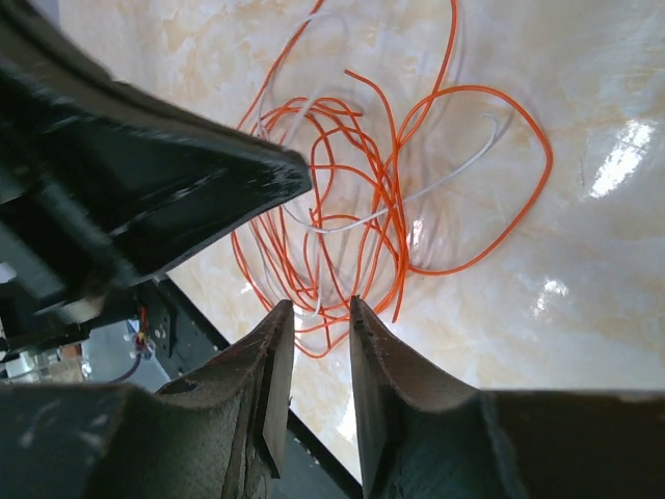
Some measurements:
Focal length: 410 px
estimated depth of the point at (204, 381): 7.6 cm
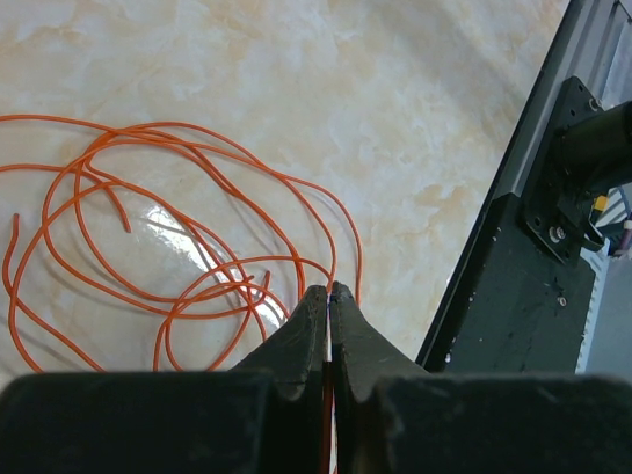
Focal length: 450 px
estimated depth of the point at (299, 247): 24.6 cm
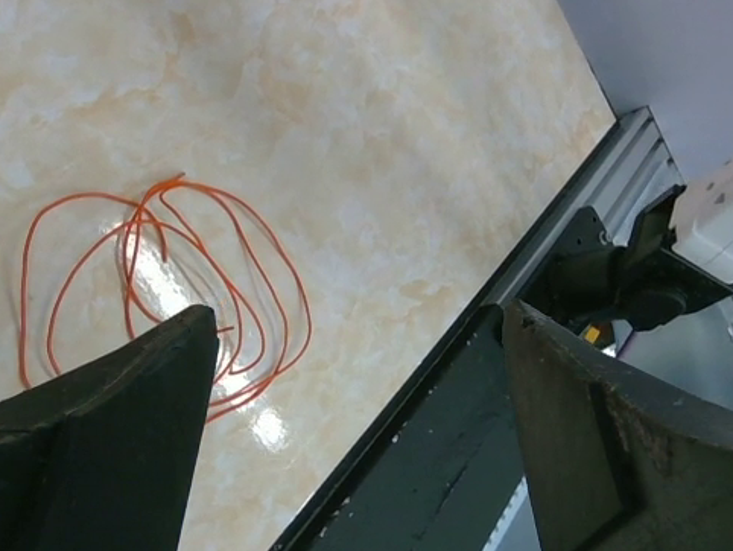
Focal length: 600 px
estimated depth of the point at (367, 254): 42.0 cm
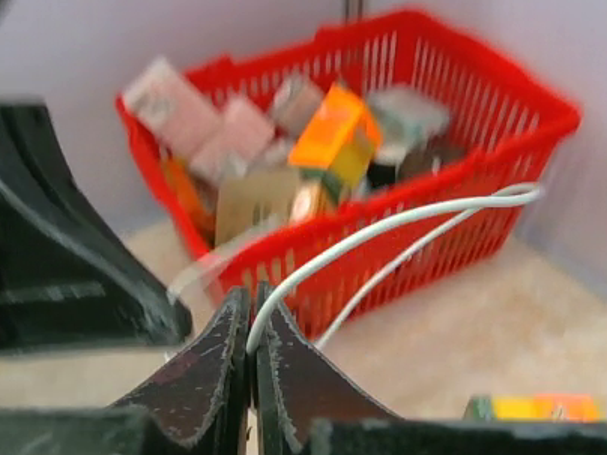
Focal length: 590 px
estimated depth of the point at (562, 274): 79.9 cm
